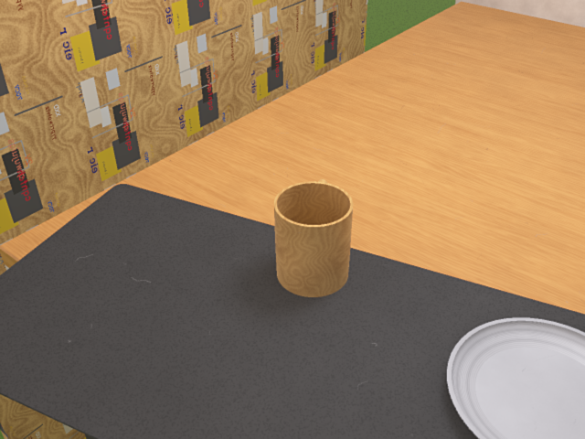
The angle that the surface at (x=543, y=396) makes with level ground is 0°.
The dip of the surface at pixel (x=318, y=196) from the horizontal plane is 90°.
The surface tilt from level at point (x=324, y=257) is 90°.
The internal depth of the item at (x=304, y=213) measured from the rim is 77 mm.
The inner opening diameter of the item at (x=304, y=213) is 66 mm.
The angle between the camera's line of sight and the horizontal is 36°.
